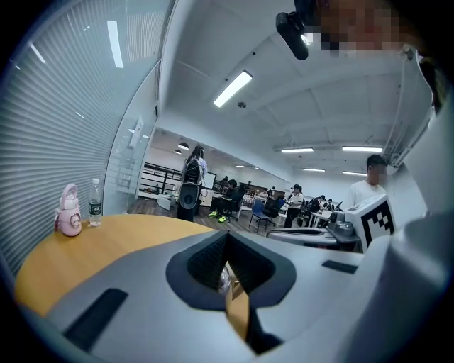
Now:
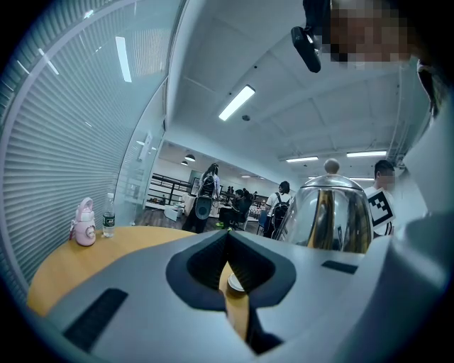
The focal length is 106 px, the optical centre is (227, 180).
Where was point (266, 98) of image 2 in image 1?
[263, 85]
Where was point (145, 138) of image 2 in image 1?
[135, 125]
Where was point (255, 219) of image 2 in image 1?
[249, 208]
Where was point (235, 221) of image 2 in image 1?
[229, 210]
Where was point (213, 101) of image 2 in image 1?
[208, 87]
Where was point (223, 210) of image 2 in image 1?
[217, 199]
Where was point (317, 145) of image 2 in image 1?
[313, 137]
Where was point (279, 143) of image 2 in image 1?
[275, 133]
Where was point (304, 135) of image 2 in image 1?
[301, 126]
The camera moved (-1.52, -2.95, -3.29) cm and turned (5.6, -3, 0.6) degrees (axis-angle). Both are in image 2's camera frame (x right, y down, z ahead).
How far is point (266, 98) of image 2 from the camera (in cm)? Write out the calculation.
Same point in image 1: (263, 85)
Lens distortion: too large to triangulate
Depth by eye ≈ 242.7 cm
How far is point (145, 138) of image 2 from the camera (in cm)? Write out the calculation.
Same point in image 1: (135, 125)
Lens distortion: too large to triangulate
Depth by eye ≈ 132.1 cm
